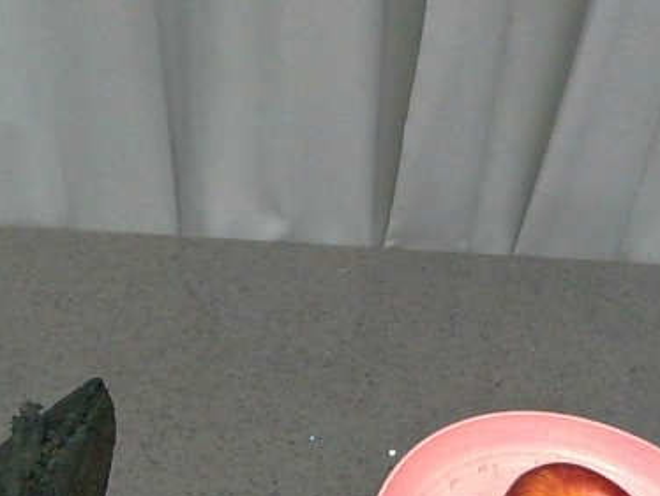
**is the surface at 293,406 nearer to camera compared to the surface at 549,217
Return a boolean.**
True

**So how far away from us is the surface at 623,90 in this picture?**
59.3 cm

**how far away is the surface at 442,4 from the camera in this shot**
55.7 cm

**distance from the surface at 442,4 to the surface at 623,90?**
17.3 cm

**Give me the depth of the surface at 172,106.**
63.4 cm

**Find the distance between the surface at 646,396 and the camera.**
53.3 cm

